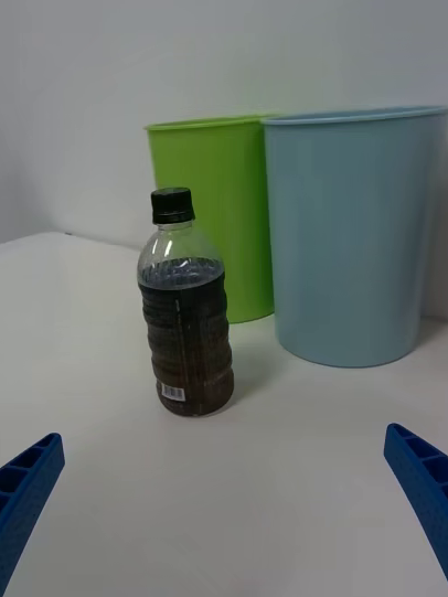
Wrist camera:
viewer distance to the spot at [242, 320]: 51.6 cm
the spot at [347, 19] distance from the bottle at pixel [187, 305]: 34.4 cm
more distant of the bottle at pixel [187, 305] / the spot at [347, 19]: the spot at [347, 19]
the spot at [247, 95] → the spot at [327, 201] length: 26.8 cm
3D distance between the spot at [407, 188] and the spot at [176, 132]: 22.1 cm
